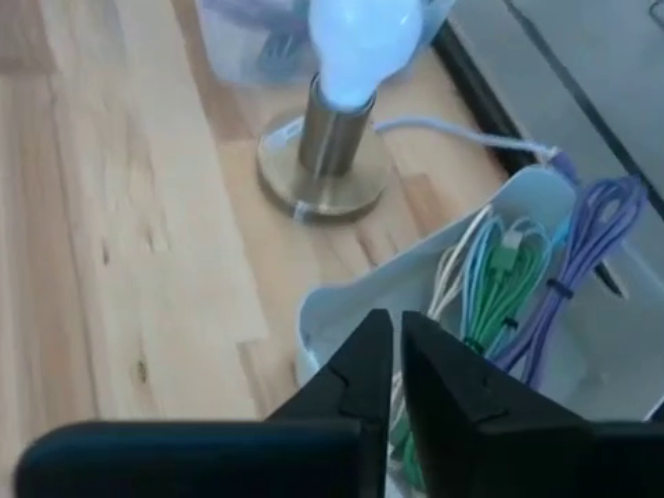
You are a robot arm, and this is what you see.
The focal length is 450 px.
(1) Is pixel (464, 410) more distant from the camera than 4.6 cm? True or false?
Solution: true
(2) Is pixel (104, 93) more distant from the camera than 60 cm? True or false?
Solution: false
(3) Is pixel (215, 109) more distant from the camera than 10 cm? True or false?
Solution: true
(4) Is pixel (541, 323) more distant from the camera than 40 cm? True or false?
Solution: false
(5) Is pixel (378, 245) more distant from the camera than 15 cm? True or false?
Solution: true
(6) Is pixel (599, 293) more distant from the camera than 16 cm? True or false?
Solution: true
